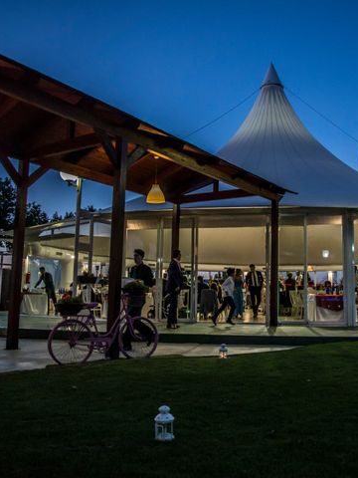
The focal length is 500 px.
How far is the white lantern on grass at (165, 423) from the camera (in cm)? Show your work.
Endpoints: (164, 404), (164, 441)
Physical size: about 22.9 cm
Apparent size = 441 - 404 = 37 px
Distance from the camera = focal length * physical size / apparent size = 500 * 22.9 / 37 = 309.5 cm
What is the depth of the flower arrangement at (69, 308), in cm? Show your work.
Endpoints: (56, 308), (85, 304)
Physical size: about 35.2 cm
Apparent size = sqrt((85 - 56)^2 + (308 - 304)^2) = 29 px
Distance from the camera = focal length * physical size / apparent size = 500 * 35.2 / 29 = 606.9 cm
